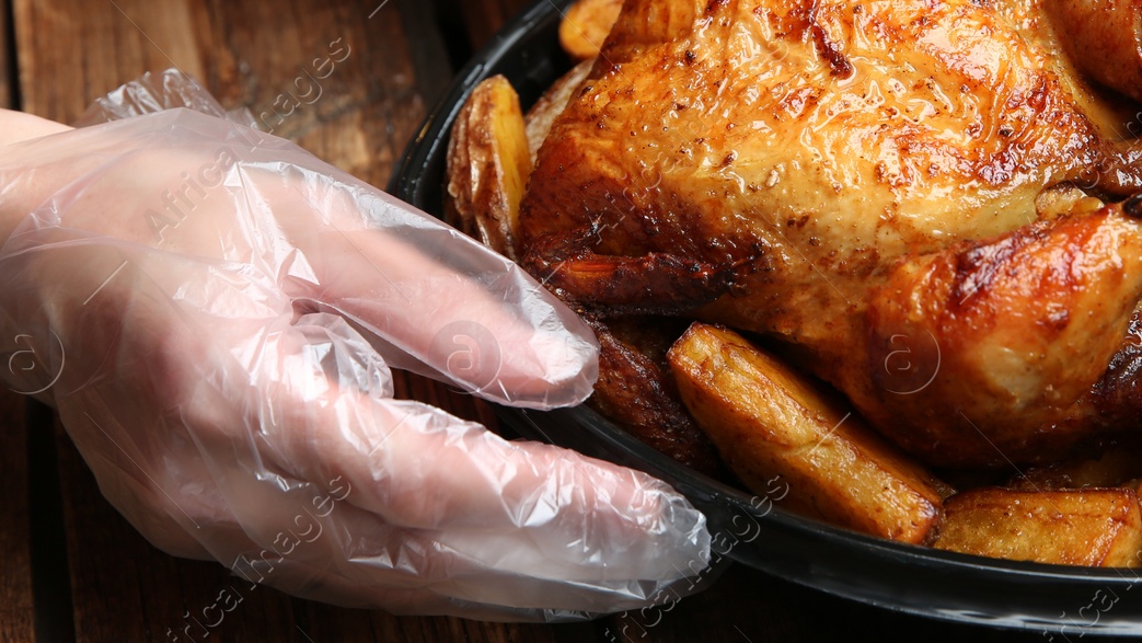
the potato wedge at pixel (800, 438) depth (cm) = 45.8
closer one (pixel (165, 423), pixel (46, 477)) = pixel (165, 423)
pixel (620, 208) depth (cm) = 48.1
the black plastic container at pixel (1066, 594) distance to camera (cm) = 43.2
